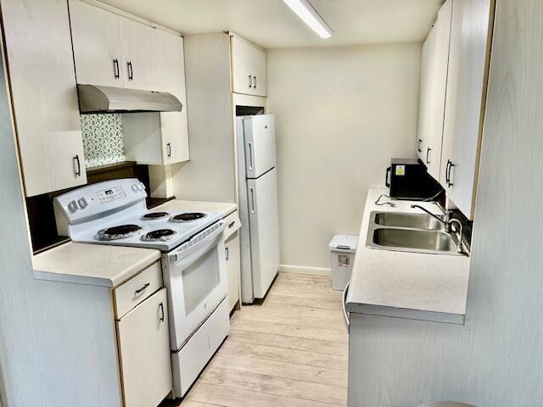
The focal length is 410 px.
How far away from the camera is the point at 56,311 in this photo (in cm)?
193

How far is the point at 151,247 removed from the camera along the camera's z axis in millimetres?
2178

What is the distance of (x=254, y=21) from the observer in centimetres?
267

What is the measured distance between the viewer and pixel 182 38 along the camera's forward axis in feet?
9.98

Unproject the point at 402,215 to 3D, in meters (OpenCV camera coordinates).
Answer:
(0.93, 0.09, 2.89)

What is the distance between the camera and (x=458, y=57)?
1.73 meters

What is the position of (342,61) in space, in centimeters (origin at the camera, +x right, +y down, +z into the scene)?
(65, -130, 370)

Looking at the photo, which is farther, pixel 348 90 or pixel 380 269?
pixel 348 90

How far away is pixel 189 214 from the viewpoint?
110 inches

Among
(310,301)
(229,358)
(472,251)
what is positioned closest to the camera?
(472,251)

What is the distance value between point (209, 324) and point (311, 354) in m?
0.75

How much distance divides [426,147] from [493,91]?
1.66 metres

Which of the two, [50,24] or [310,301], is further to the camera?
[310,301]

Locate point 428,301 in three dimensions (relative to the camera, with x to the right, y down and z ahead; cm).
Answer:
(59, 37, 153)

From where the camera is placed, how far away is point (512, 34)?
1.09m

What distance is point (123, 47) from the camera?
237 centimetres

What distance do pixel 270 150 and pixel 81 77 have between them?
6.03ft

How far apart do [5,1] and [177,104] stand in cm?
118

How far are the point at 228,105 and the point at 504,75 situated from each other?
220cm

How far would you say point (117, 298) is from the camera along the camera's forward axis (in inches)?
72.4

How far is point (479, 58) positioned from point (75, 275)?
184 centimetres

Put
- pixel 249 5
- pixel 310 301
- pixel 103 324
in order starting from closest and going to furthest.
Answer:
pixel 103 324 → pixel 249 5 → pixel 310 301

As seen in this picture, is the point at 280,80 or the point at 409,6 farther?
the point at 280,80
